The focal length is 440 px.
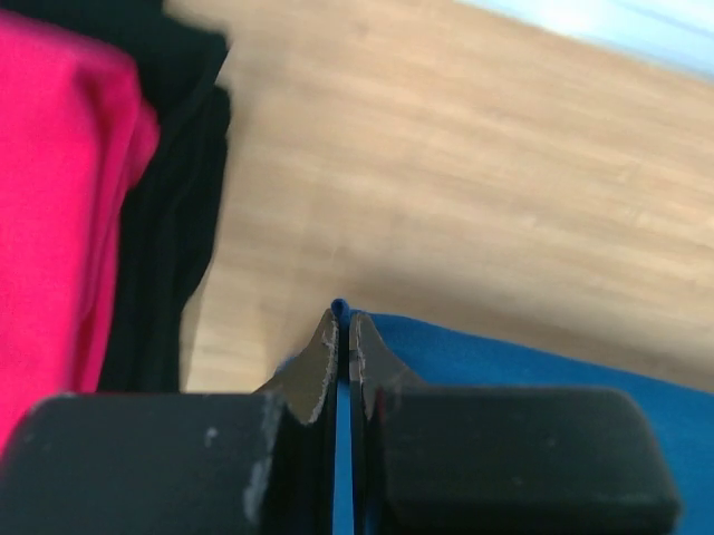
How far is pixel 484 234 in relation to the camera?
0.785 feet

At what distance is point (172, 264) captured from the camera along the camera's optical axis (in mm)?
200

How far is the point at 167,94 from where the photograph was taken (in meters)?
0.169

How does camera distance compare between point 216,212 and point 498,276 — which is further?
point 498,276

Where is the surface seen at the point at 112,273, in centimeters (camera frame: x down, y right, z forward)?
(0.1, -9.3, 16.5)

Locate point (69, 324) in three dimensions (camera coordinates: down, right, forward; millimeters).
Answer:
(19, -97, 146)

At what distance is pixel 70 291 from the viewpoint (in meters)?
0.143

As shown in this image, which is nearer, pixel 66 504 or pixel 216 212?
pixel 66 504

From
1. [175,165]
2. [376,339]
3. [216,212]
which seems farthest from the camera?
[216,212]

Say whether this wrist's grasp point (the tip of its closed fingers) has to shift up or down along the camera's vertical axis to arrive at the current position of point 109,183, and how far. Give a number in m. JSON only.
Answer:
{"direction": "up", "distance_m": 0.047}

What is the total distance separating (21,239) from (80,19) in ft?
0.267

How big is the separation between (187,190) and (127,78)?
65mm

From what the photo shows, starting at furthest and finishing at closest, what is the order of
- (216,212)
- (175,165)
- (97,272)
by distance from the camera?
(216,212) → (175,165) → (97,272)

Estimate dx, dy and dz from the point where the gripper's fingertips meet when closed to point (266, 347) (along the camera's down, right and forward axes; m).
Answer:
(0.022, -0.045, 0.079)

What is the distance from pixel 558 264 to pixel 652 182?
2.92 inches

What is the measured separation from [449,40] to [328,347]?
19.6 cm

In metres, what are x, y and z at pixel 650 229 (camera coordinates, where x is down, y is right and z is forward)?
(-0.024, 0.169, 0.250)

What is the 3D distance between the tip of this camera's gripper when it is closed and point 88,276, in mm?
91

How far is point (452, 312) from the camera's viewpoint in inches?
9.41

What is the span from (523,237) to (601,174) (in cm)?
5.9

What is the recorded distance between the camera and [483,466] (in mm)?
31

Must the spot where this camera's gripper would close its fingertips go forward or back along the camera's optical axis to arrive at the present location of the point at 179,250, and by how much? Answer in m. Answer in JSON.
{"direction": "forward", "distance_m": 0.056}

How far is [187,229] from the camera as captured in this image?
0.207 m

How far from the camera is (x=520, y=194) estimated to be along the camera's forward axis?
0.790 ft

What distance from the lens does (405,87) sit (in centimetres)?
23.2

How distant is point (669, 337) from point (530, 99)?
16.1cm
